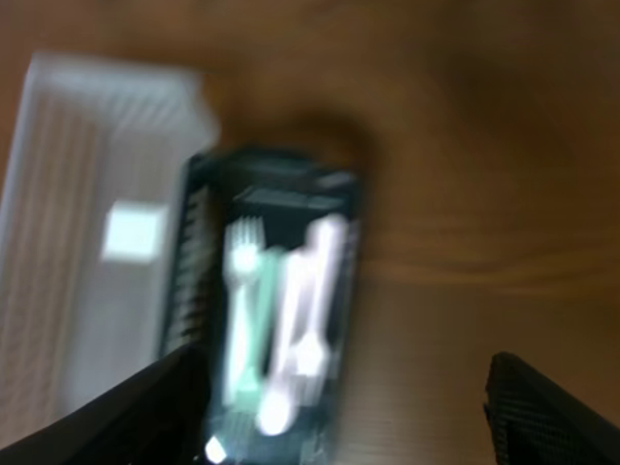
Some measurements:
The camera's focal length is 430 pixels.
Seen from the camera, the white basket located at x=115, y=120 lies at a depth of 0.388 m.
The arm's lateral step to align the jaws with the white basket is 0.211 m to the left.
